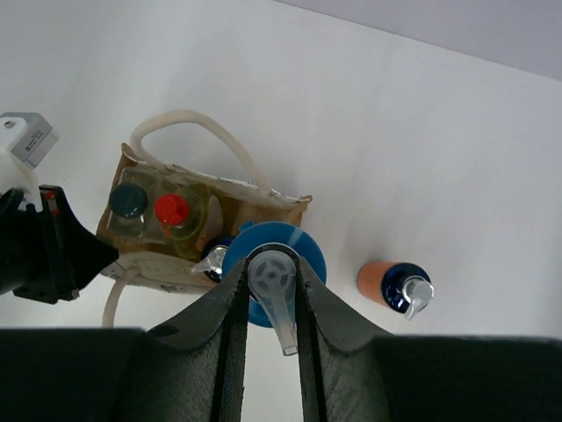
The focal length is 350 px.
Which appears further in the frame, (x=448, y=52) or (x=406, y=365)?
(x=448, y=52)

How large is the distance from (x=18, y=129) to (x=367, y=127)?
44.1cm

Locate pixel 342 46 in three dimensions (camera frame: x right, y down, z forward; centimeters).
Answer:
(9.9, -27.2, 55.4)

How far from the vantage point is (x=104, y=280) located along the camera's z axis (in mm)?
503

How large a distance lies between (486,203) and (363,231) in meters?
0.20

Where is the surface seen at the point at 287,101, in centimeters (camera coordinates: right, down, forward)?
(1.0, -17.7, 54.0)

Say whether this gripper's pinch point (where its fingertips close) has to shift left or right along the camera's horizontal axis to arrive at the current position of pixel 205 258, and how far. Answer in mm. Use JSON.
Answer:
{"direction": "left", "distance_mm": 68}

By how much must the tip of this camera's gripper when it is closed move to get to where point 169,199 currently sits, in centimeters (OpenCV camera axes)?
(-9.8, -3.4, 16.6)

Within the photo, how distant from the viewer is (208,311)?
0.09 m

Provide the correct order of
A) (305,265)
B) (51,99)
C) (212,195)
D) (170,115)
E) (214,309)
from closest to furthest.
(214,309) < (305,265) < (170,115) < (212,195) < (51,99)

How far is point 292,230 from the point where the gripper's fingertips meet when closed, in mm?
27

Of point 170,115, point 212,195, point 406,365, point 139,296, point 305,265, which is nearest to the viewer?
point 406,365

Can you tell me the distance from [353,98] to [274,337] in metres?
0.38

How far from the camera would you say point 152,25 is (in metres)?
0.56

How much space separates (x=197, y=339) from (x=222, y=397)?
0.02m

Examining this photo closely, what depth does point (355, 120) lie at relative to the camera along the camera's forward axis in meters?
0.54

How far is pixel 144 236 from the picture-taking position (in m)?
0.35

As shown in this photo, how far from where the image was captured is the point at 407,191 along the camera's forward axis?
522 mm

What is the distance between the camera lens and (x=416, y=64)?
0.55 m

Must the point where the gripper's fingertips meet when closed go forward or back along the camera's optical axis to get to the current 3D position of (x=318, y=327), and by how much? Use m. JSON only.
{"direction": "back", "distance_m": 0.072}

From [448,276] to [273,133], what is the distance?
1.114 feet

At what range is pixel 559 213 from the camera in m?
0.52

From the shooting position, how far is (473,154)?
531 millimetres

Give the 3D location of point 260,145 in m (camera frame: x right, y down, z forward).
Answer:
(-0.032, -0.105, 0.531)

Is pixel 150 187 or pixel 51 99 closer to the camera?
pixel 150 187

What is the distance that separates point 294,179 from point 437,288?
0.873ft
